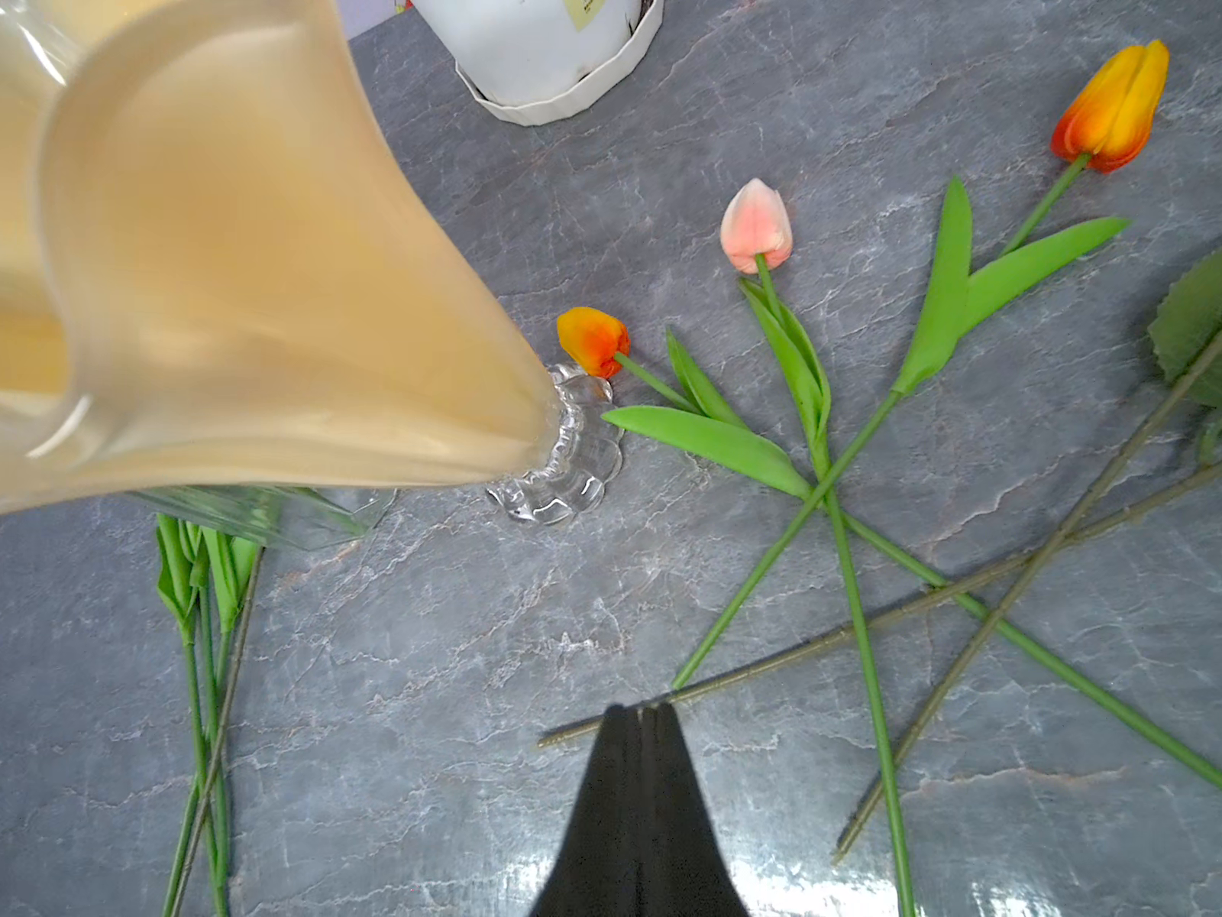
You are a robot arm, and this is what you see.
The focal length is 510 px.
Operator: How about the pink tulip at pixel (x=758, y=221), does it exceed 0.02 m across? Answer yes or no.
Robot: yes
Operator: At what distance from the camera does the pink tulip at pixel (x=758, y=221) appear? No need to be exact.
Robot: Close to 0.26 m.
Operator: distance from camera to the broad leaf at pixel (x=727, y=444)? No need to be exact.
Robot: Maybe 0.25 m.
